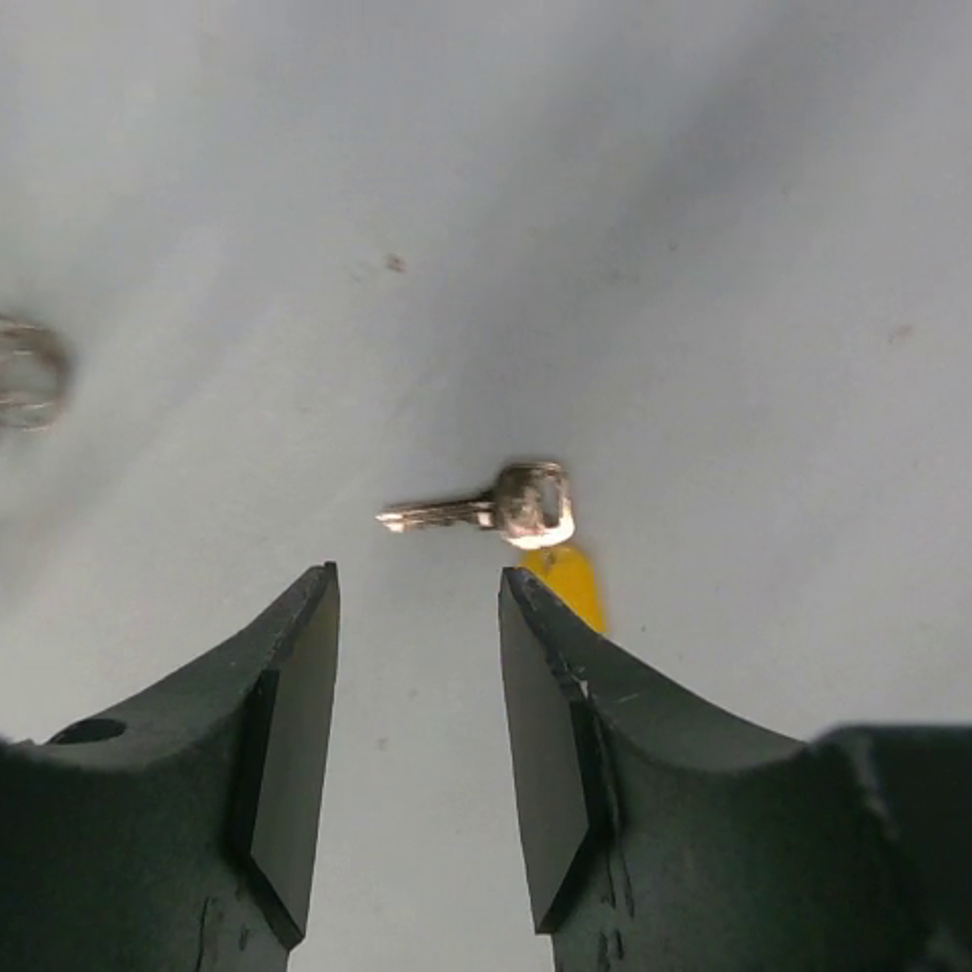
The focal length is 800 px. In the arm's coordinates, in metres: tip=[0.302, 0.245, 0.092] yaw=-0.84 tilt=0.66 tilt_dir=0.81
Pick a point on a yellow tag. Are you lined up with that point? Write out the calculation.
Yellow tag: at (561, 565)
Spot straight below the gripper: (438, 484)
Error right in the picture ~ 0.036 m
Error up in the picture ~ -0.023 m
Picture right, in the arm's axes = (cos(yaw), sin(yaw)) = (cos(-0.84), sin(-0.84)) = (0.667, -0.745)
Picture up, in the arm's axes = (-sin(yaw), cos(yaw)) = (0.745, 0.667)
Move = error right * picture right + error up * picture up = 0.036 * (0.667, -0.745) + (-0.023) * (0.745, 0.667) = (0.007, -0.042) m
Target = tip + move = (0.302, 0.245) + (0.007, -0.042) = (0.309, 0.203) m
Distance to move = sqrt(0.007**2 + (-0.042)**2) = 0.043 m
Lined up (within 0.02 m)? 0.043 >= 0.02, so no
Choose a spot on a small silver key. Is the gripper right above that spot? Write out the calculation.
Small silver key: at (525, 505)
Spot straight below the gripper: (438, 484)
Error right in the picture ~ 0.024 m
Error up in the picture ~ -0.006 m
Picture right, in the arm's axes = (cos(yaw), sin(yaw)) = (cos(-0.84), sin(-0.84)) = (0.667, -0.745)
Picture up, in the arm's axes = (-sin(yaw), cos(yaw)) = (0.745, 0.667)
Move = error right * picture right + error up * picture up = 0.024 * (0.667, -0.745) + (-0.006) * (0.745, 0.667) = (0.012, -0.022) m
Target = tip + move = (0.302, 0.245) + (0.012, -0.022) = (0.314, 0.223) m
Distance to move = sqrt(0.012**2 + (-0.022)**2) = 0.025 m
Lined up (within 0.02 m)? 0.025 >= 0.02, so no
